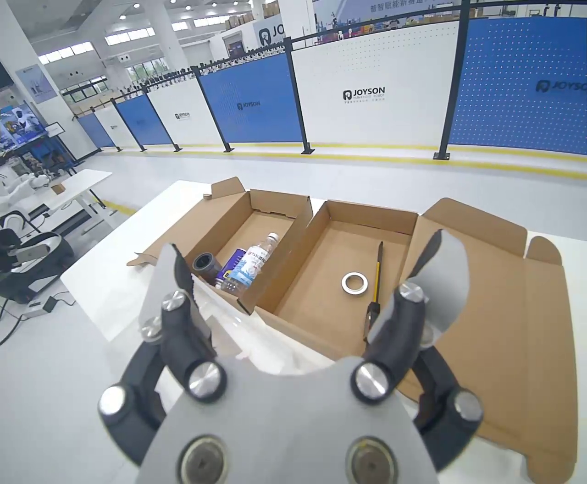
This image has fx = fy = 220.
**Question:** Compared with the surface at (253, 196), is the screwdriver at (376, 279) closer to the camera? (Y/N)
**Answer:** Y

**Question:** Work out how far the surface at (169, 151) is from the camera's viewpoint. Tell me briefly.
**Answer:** It's 4.32 m away.

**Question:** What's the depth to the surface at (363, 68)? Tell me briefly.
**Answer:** 1.93 m from the camera.

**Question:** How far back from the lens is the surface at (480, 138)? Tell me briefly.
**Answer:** Its depth is about 1.86 m.

